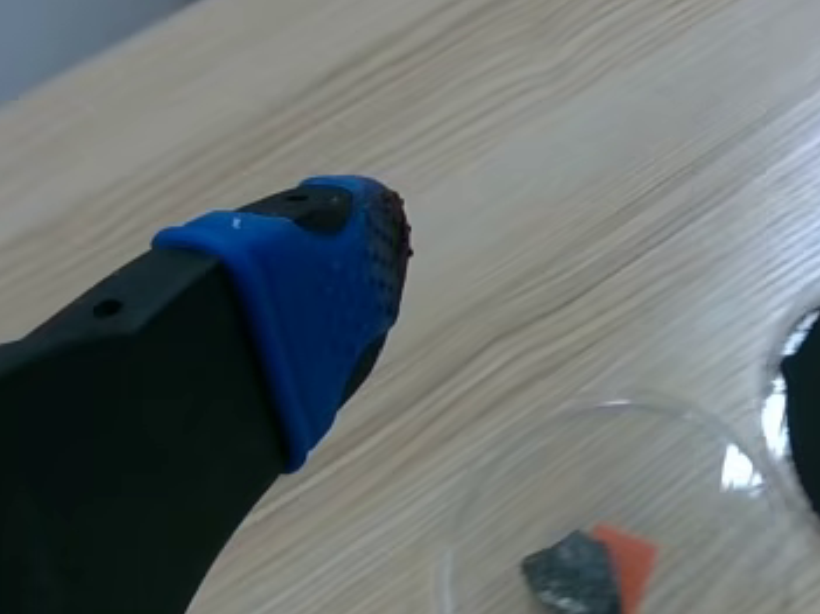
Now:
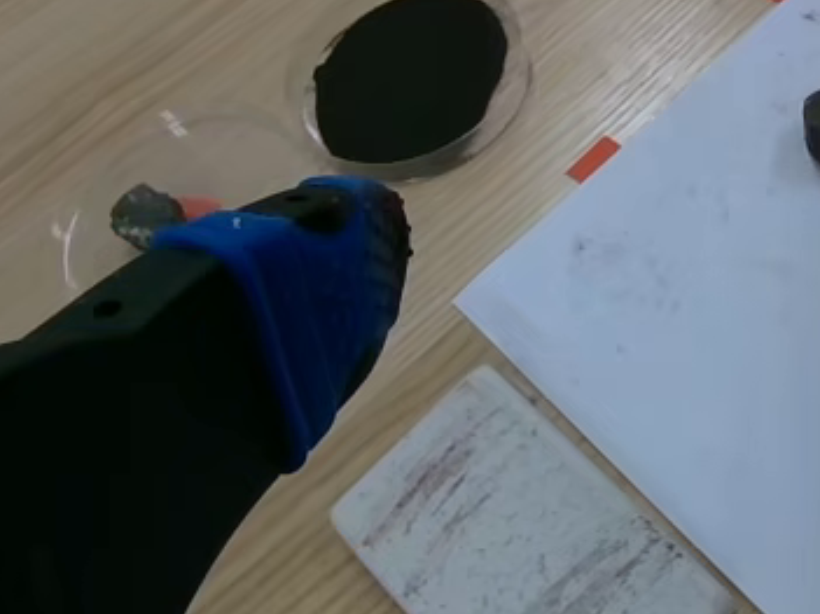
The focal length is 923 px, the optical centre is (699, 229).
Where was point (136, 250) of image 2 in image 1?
[540, 598]
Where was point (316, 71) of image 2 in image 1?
[782, 362]
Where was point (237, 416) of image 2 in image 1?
on the gripper
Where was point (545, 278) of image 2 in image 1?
out of view
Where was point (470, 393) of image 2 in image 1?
out of view
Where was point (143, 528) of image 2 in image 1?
on the gripper
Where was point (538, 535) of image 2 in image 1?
out of view
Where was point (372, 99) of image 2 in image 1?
out of view
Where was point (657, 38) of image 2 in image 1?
out of view
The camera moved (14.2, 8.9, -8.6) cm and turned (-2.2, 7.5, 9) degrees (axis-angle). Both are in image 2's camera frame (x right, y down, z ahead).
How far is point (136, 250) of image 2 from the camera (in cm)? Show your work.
In image 1: (540, 598)
Lens distortion: small
Without the rotation = (540, 598) rotated by (2.2, -7.5, -9) degrees = (475, 597)
Disparity in y = 597 − 250 = 347 px
Pixels from centre = 597 − 229 = 368 px
Depth = (focal length × move down − pixels from centre × move ahead) / disparity = (923 × 8.9 − 368 × (-8.6)) / 347 = (8214.7 − (-3164.8)) / 347 = 11379.5 / 347 = 32.8 cm
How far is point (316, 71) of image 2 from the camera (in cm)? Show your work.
In image 1: (782, 362)
Lens distortion: small
Without the rotation = (782, 362) rotated by (2.2, -7.5, -9) degrees = (678, 321)
Disparity in x = 678 − 316 = 362 px
Pixels from centre = 678 − 699 = -21 px
Depth = (focal length × move right − pixels from centre × move ahead) / disparity = (923 × 14.2 − (-21) × (-8.6)) / 362 = (13106.6 − 180.6) / 362 = 12926 / 362 = 35.7 cm
